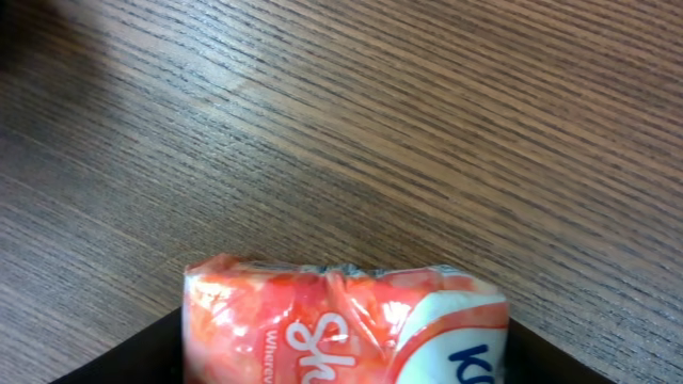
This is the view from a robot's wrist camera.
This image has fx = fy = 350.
I want to know how far the surface at (x=365, y=150) is from the camera. A rough figure will do. Spell it out.
One hundred one millimetres
Tell me the distance from the camera to the surface at (x=209, y=178). A rough figure will do. Spell it out.
One hundred six millimetres
For the surface at (x=330, y=246) and the surface at (x=477, y=353), which is farther from the camera?
The surface at (x=330, y=246)
Where along the depth axis is the surface at (x=28, y=225), counting from the camera? A rough figure will do. Spell it out.
One hundred thirteen millimetres
Depth of the surface at (x=80, y=123) from the viewer? A rough figure will do. Spell it out.
One hundred ten millimetres
